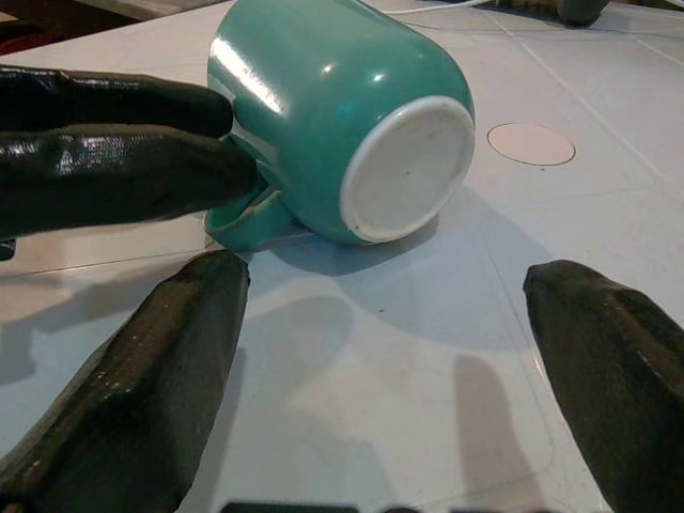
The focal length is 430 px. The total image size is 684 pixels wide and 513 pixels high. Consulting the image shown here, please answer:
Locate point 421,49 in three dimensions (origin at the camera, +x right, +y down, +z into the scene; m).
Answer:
(0.025, -0.062, 0.129)

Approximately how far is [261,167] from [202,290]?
0.275 feet

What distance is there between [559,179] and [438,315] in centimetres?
11.5

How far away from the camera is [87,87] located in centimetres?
13.6

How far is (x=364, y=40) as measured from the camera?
127 mm

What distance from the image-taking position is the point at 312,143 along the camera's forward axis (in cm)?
12.7

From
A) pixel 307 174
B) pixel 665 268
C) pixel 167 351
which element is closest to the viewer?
pixel 167 351

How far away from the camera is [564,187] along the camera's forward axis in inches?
8.19

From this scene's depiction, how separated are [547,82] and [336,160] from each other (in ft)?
0.812

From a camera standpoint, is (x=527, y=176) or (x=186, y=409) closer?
(x=186, y=409)

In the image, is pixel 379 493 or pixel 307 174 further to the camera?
pixel 307 174

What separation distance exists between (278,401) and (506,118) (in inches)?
8.63

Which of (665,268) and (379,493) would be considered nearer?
(379,493)

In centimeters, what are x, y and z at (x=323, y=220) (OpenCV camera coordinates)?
(-0.6, -1.1, 14.3)

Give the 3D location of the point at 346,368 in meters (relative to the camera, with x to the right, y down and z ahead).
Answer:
(0.002, 0.036, 0.135)

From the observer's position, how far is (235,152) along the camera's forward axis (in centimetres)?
13.6

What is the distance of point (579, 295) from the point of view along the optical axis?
0.260ft

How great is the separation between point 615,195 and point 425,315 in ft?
0.416

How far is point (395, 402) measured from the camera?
12.7cm

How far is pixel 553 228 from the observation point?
7.32 inches

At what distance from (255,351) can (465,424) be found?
0.223 ft

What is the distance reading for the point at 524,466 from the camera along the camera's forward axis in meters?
0.114

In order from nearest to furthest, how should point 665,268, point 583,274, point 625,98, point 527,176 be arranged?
point 583,274 < point 665,268 < point 527,176 < point 625,98
